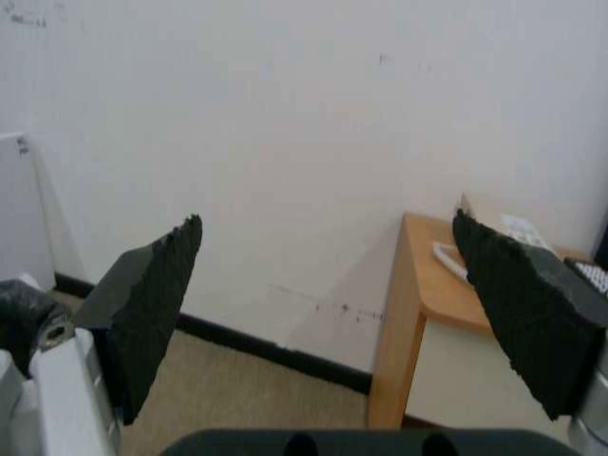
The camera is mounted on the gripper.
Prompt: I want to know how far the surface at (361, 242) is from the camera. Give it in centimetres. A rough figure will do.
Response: 80 cm

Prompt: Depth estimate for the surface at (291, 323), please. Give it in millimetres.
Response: 928 mm

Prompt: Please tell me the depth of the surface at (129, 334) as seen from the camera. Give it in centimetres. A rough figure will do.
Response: 7 cm

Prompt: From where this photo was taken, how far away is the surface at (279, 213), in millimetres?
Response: 828 mm

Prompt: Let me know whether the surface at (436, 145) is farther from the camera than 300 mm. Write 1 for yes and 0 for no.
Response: 1

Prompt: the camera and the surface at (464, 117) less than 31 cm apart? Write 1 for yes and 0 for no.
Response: 0

